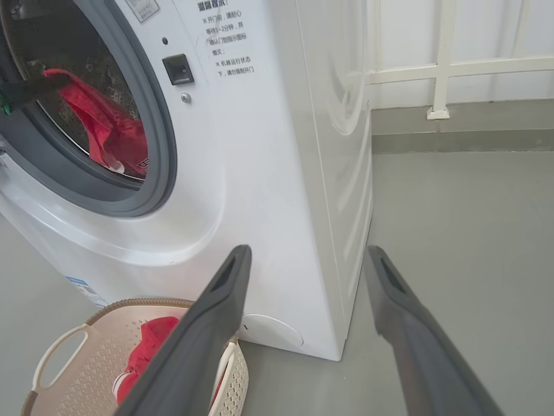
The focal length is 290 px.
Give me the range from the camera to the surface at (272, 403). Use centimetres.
40.3cm.
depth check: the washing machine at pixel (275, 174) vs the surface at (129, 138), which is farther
The surface at (129, 138).
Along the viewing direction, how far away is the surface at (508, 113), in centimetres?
78.3cm.
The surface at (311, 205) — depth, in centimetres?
25.1cm.
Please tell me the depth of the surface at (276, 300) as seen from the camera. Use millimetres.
357mm.
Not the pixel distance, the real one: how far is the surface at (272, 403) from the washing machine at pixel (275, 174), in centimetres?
35.1cm.
